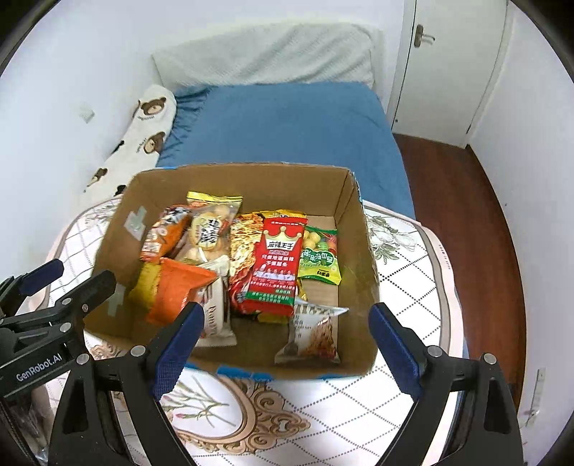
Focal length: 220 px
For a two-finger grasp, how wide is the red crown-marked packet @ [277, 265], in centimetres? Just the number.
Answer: 6.0
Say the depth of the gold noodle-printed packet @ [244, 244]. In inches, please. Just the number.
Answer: 13.0
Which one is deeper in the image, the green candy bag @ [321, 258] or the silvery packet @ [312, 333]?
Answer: green candy bag
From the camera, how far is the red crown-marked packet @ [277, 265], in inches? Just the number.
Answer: 11.9
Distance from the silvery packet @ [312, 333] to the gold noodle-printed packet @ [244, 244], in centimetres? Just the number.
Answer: 16.1
